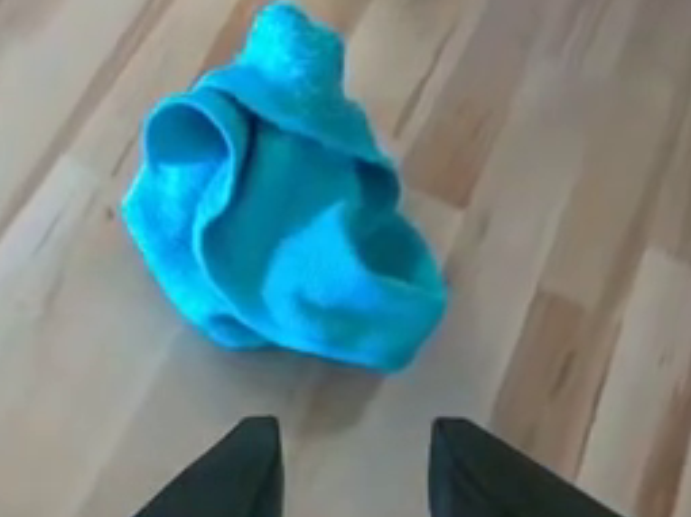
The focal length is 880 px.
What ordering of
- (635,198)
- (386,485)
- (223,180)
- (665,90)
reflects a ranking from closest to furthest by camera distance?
(223,180)
(386,485)
(635,198)
(665,90)

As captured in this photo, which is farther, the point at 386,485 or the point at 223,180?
the point at 386,485

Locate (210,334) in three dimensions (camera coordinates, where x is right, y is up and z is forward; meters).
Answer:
(-0.056, -0.031, 0.355)

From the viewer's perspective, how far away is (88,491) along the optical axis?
33.0cm

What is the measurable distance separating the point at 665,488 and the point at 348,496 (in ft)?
0.466

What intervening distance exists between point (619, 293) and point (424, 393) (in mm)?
116

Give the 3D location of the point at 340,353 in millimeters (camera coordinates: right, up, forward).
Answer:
(-3, -35, 325)

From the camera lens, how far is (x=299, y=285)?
0.326 meters

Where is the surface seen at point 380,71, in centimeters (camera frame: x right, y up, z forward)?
(1.7, 9.6, 46.3)

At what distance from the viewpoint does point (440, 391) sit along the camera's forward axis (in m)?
0.384

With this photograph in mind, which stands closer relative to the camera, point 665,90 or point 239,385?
point 239,385

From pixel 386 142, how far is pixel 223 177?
0.128 m

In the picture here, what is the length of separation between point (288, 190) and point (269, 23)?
7.1 centimetres

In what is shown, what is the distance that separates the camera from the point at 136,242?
38.5 cm

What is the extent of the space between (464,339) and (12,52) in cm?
25.4

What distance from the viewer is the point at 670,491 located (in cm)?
38.6

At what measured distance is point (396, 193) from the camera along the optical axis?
0.390m

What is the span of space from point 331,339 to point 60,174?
0.157 metres

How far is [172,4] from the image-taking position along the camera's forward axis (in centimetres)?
45.3

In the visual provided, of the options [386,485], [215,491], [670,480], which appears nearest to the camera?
[215,491]

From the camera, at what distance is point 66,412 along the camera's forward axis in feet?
1.123

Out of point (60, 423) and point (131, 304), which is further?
point (131, 304)

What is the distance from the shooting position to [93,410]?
34.6 cm
